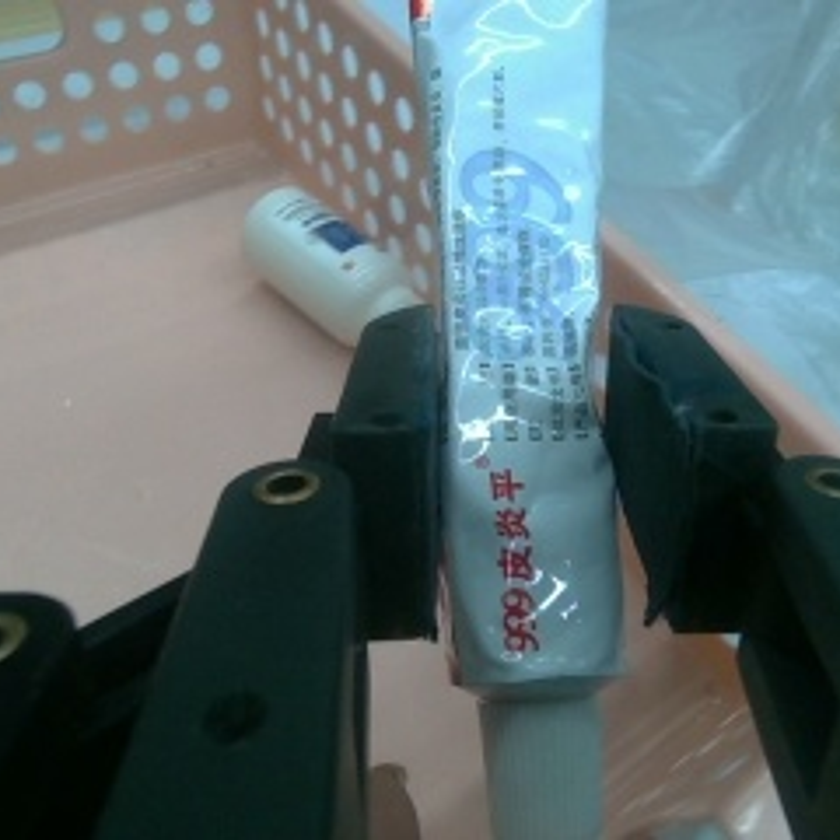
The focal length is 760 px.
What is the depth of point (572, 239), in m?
0.10
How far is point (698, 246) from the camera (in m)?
0.29
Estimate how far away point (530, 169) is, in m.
0.10
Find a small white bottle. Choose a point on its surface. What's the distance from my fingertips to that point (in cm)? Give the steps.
Where the fingertips would meet: pixel (517, 387), depth ≈ 10.8 cm
Small white bottle: pixel (316, 257), depth ≈ 22.5 cm
Ahead = object depth − fingertip depth = 22.5 − 10.8 = 11.7 cm
Right of the fingertips ≈ -5.4 cm
Down from the fingertips ≈ -4.4 cm
Straight-line distance = √(ahead² + right² + down²) = √(11.7² + (-5.4)² + (-4.4)²) = 13.6 cm
